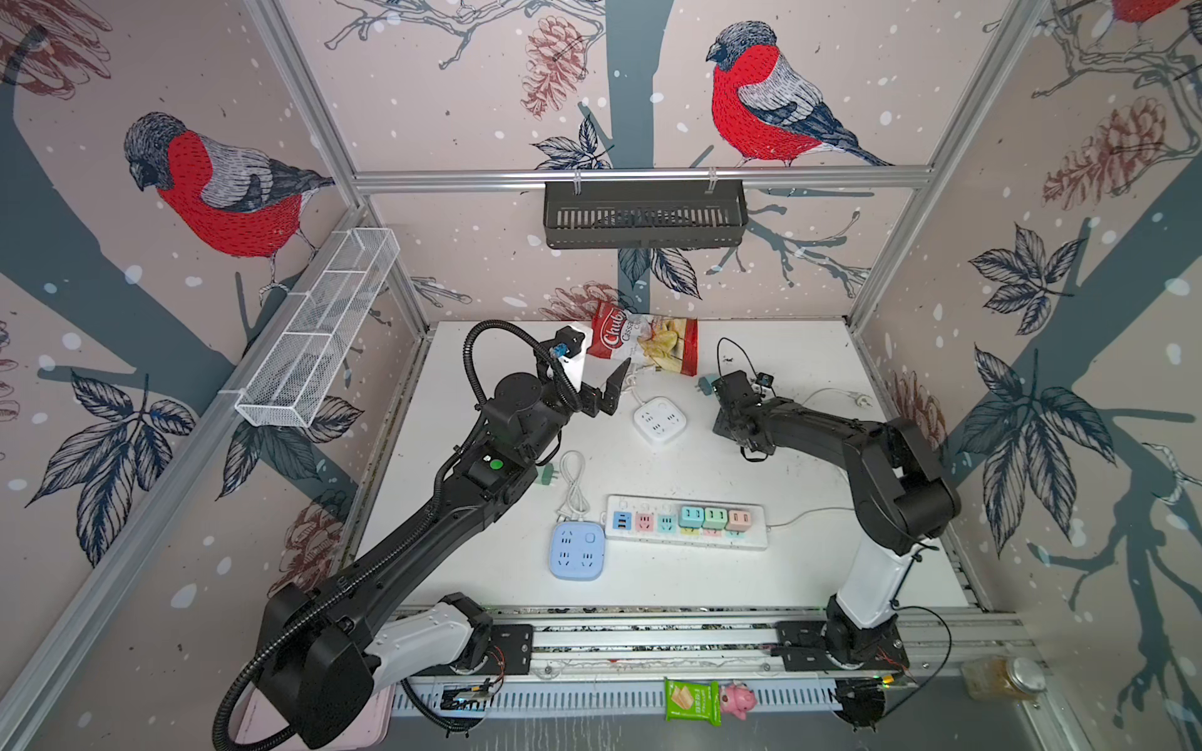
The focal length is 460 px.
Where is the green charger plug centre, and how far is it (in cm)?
(715, 519), 82.0 cm
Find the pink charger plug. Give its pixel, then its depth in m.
(739, 520), 0.818 m
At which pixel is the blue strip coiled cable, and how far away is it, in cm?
(577, 503), 90.3 cm
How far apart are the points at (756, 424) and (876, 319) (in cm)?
68.5
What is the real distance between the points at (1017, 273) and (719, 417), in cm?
54.3
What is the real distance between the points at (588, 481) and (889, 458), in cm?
56.9
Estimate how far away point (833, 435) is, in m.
0.572
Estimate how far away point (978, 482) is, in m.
0.840
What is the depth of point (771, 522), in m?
0.881
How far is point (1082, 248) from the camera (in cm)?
62.4
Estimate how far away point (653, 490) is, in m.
0.933
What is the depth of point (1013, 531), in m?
0.771
